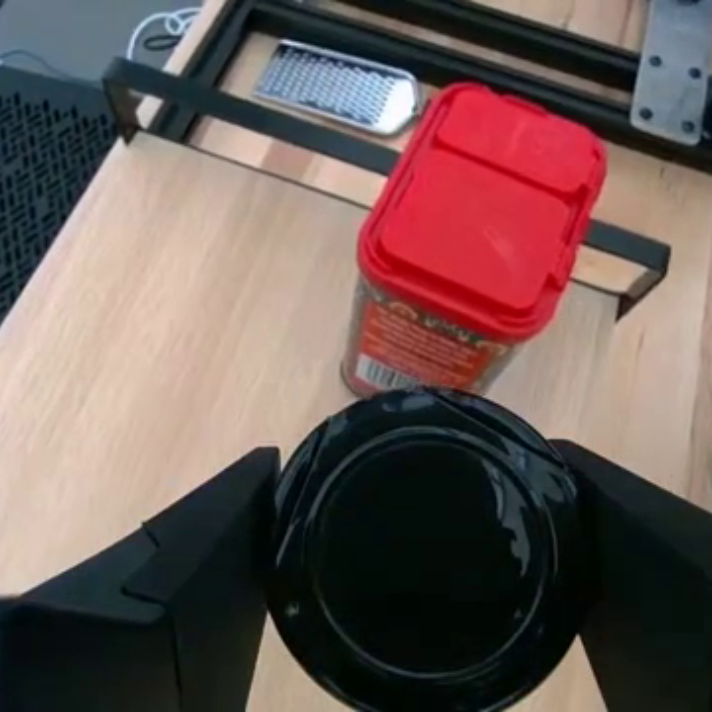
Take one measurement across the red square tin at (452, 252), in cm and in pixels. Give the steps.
Real size ≈ 5.0 cm
Opposite edges: (363, 220), (562, 292)
Size in pixels = √((562 − 363)² + (292 − 220)²) = 212 px
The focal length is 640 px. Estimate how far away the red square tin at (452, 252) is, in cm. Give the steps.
Depth = focal length × real size / size in pixels = 640 × 5.0 / 212 = 15.1 cm
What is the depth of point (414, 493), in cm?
8.6
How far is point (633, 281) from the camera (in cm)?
24.0
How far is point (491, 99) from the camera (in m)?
0.17
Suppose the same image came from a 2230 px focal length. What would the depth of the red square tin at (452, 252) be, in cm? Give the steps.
Depth = focal length × real size / size in pixels = 2230 × 5.0 / 212 = 52.6 cm
